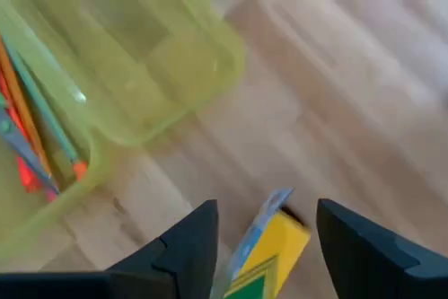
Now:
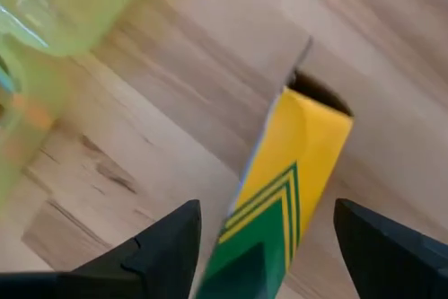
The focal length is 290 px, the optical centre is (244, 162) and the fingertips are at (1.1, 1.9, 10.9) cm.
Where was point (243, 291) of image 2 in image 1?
out of view
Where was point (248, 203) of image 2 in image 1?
[245, 274]
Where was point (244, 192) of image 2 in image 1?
[244, 267]
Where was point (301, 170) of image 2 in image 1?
[279, 259]
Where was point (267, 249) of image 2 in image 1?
out of view
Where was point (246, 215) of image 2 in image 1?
[243, 282]
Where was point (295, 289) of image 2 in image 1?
out of view
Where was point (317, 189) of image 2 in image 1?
[286, 272]
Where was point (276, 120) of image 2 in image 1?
[269, 228]
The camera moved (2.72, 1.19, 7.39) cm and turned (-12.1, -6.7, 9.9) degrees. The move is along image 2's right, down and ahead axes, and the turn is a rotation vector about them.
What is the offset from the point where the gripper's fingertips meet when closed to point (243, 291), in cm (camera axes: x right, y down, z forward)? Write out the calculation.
Same point in image 1: out of view, so can't triangulate
Depth by eye: about 10.3 cm
Right of the camera = (x - centre x) * depth / focal length = (243 - 244) * 10.3 / 290 = 0.0 cm
Down from the camera = (y - centre y) * depth / focal length = (291 - 162) * 10.3 / 290 = 4.6 cm
From the fingertips = (right, down, depth) - fingertips = (0.0, 4.6, 10.3) - (1.1, 1.9, 10.9) = (-1.1, 2.7, -0.6) cm
Would closing now pinch that exact spot? no
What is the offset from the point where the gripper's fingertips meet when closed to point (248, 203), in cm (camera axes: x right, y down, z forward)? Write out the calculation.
Same point in image 1: (245, 274)
Lens distortion: small
With the camera's turn undone = (245, 274) rotated by (12.1, 6.7, -9.9) degrees = (291, 204)
Shift in x = 291 - 248 = 43 px
Pixels from centre = 291 - 244 = 47 px
Depth = (focal length * move right - pixels from centre * move ahead) / shift = (290 * 2.72 - 47 * 7.39) / 43 = (788.8 - 347.33) / 43 = 441.47 / 43 = 10.3 cm
Right of the camera = (x - centre x) * depth / focal length = (248 - 244) * 10.3 / 290 = 0.1 cm
Down from the camera = (y - centre y) * depth / focal length = (203 - 162) * 10.3 / 290 = 1.5 cm
From the fingertips = (right, down, depth) - fingertips = (0.1, 1.5, 10.3) - (1.1, 1.9, 10.9) = (-1.0, -0.4, -0.6) cm
Would closing now pinch that exact spot? yes
